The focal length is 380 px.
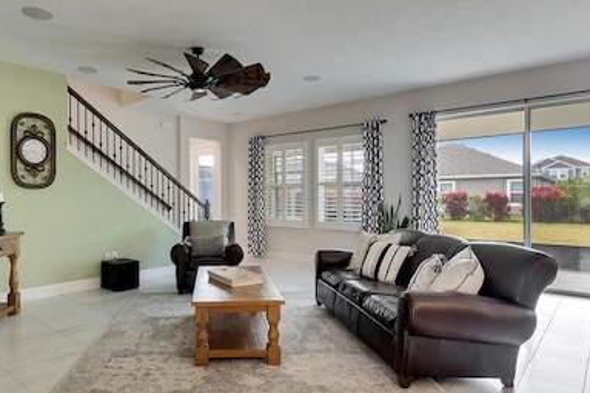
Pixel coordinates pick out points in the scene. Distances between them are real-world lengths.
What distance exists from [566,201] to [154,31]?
17.4 ft

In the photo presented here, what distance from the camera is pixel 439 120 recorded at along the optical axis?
6.23m

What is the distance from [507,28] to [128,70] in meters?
3.92

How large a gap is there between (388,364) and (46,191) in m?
4.15

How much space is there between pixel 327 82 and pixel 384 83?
85cm

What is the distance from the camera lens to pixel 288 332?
3.52 meters

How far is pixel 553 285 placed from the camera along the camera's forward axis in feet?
18.3

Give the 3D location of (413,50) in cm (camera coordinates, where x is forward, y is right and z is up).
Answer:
(445, 121, 158)

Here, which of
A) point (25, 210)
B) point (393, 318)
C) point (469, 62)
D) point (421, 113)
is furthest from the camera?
point (421, 113)

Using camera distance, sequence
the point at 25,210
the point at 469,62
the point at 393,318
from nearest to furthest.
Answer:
the point at 393,318 → the point at 25,210 → the point at 469,62

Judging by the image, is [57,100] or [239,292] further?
[57,100]

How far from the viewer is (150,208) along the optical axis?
556 centimetres

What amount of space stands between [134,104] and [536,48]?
548 cm

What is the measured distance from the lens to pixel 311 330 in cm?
360

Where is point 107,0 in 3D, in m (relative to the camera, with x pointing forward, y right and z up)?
(2.80, -1.50, 1.56)

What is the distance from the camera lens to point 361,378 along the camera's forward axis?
2749 mm

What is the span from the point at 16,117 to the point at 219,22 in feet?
9.03

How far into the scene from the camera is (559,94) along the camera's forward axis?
529 centimetres

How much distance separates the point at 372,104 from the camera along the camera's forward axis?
661 cm

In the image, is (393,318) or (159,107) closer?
(393,318)

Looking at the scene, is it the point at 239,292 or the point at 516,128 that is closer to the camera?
the point at 239,292

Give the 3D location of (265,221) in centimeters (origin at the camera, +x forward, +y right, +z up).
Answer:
(773, -67, -49)

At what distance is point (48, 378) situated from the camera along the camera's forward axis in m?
2.37
